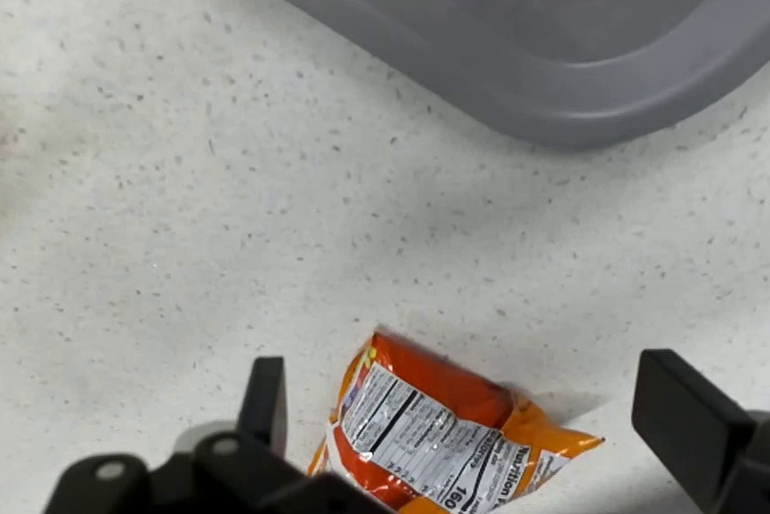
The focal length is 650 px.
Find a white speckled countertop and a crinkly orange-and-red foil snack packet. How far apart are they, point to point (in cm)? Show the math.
White speckled countertop: at (137, 258), depth ≈ 27.4 cm
Crinkly orange-and-red foil snack packet: at (431, 437), depth ≈ 28.6 cm
Gap across the image ≈ 14.8 cm
Depth gap = 28.6 - 27.4 = 1.2 cm
Total distance = √(gap across the image² + depth gap²) = √(14.8² + 1.2²) = 14.8 cm
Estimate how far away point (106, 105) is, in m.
0.23
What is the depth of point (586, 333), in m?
0.28
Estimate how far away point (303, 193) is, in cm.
24.6
